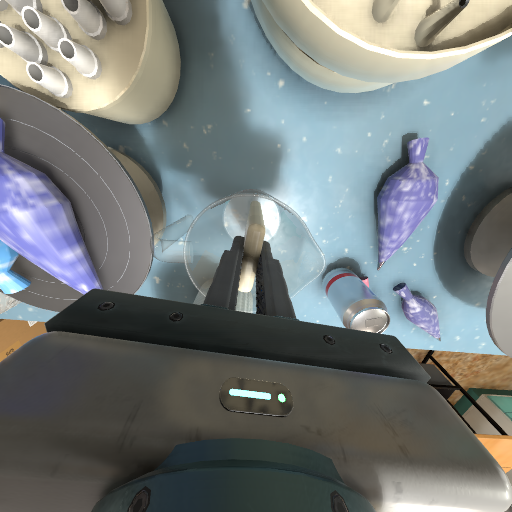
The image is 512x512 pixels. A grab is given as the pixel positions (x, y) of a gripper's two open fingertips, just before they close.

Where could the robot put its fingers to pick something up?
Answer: [[400, 322], [437, 301]]

